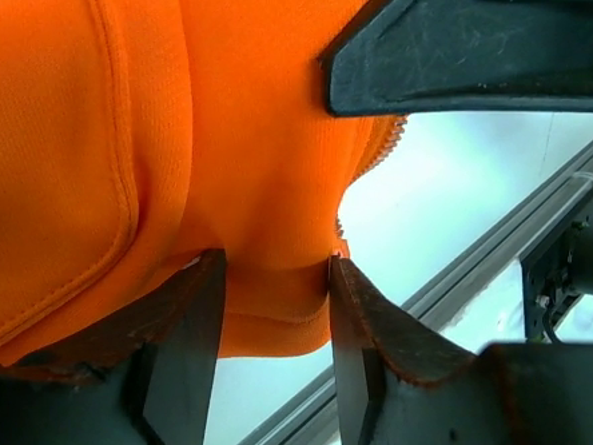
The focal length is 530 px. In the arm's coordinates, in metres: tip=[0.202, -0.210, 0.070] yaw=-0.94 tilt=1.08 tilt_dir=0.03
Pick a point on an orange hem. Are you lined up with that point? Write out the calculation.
Orange hem: pixel (269, 324)
Spot straight below the gripper: (273, 266)
Gap right in the image ≈ 0.001 m
Gap up in the image ≈ -0.017 m
Image right, in the arm's axes = (cos(yaw), sin(yaw)) = (cos(-0.94), sin(-0.94)) = (0.590, -0.808)
Image up, in the arm's axes = (-sin(yaw), cos(yaw)) = (0.808, 0.590)
Move = gap right × image right + gap up × image up = 0.001 × (0.590, -0.808) + (-0.017) × (0.808, 0.590) = (-0.013, -0.011) m
New position = tip + move = (0.202, -0.210) + (-0.013, -0.011) = (0.189, -0.221) m
Distance to move = √((-0.013)² + (-0.011)²) = 0.017 m
Lined up (within 0.02 m)? 0.017 < 0.02, so yes
